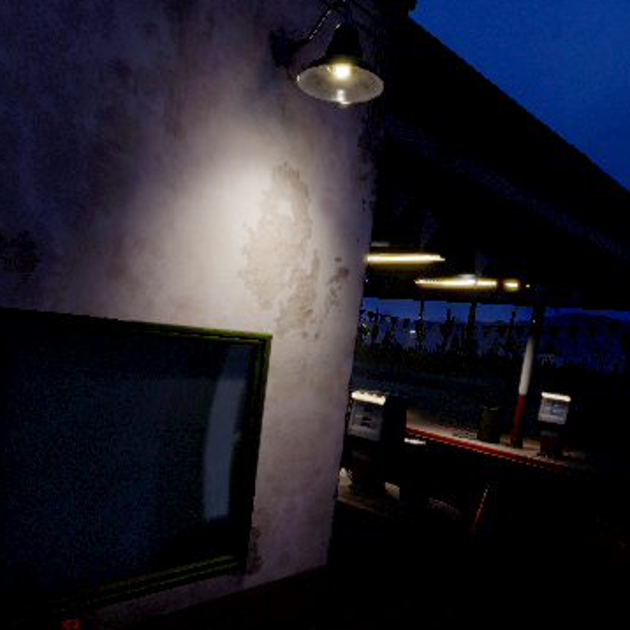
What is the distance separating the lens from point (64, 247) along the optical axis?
8.73 feet

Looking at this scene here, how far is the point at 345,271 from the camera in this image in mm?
4130

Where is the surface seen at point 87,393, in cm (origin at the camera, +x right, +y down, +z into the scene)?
(-119, 41, 281)

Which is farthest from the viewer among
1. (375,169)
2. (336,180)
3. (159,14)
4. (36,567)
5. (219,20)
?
(375,169)

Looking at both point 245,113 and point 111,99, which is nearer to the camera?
point 111,99

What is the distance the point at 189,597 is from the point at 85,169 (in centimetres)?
253

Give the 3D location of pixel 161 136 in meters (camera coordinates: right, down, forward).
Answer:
(-0.81, -0.90, 3.02)

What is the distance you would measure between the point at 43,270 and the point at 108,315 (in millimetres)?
385

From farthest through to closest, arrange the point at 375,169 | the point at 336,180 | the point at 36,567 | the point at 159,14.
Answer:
the point at 375,169 → the point at 336,180 → the point at 159,14 → the point at 36,567

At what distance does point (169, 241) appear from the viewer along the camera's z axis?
10.1 ft

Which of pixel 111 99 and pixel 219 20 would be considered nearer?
pixel 111 99

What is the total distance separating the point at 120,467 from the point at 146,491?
244 millimetres

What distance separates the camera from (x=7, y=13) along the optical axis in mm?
2472

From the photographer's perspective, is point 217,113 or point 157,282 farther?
point 217,113

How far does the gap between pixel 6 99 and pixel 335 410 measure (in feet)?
9.09

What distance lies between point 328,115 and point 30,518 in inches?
119

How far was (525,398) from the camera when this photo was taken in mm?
14457

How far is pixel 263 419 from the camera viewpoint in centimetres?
364

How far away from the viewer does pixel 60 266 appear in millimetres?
2651

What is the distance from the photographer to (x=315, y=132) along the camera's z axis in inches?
151

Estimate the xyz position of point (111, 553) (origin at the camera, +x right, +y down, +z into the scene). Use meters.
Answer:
(-1.15, 1.34, 2.94)

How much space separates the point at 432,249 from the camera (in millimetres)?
10496

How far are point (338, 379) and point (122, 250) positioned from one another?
6.25ft
